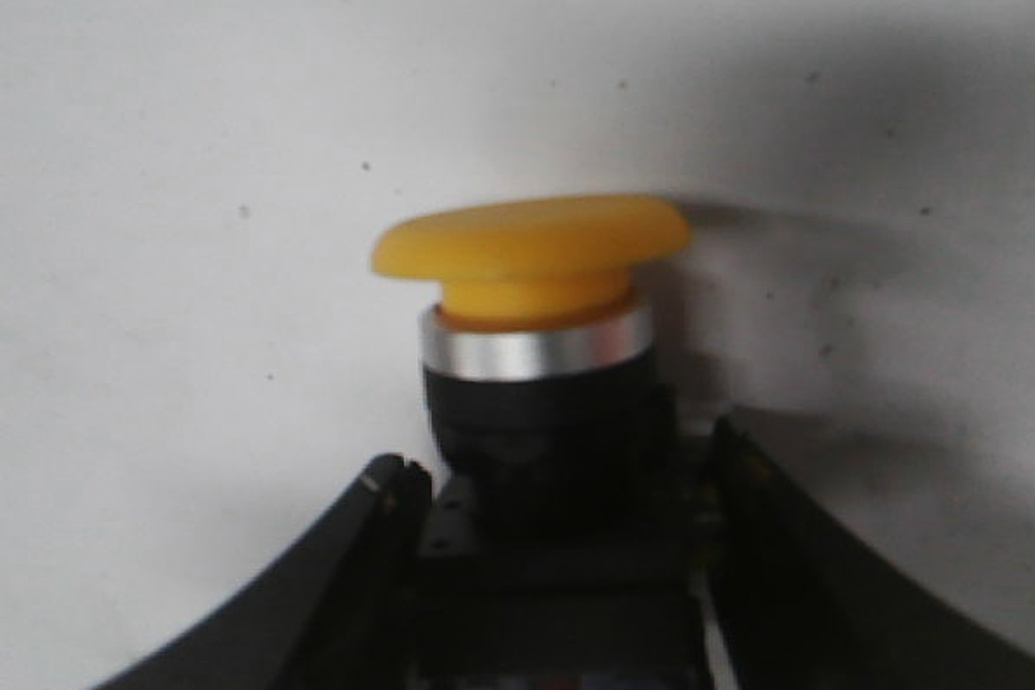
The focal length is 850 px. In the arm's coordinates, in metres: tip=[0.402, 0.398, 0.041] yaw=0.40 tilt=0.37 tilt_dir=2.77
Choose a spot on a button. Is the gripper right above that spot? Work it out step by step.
Button: pixel (534, 338)
Where the gripper would land: (571, 514)
Error right in the image ≈ 0.002 m
Error up in the image ≈ 0.028 m
Image right, in the arm's axes = (cos(yaw), sin(yaw)) = (cos(0.40), sin(0.40)) = (0.921, 0.389)
Image up, in the arm's axes = (-sin(yaw), cos(yaw)) = (-0.389, 0.921)
Move = error right · image right + error up · image up = 0.002 · (0.921, 0.389) + 0.028 · (-0.389, 0.921) = (-0.009, 0.027) m
Goal = tip + move = (0.402, 0.398) + (-0.009, 0.027) = (0.393, 0.425) m
Distance to move = √((-0.009)² + 0.027²) = 0.028 m
Lined up (within 0.02 m)? 0.028 ≥ 0.02, so no
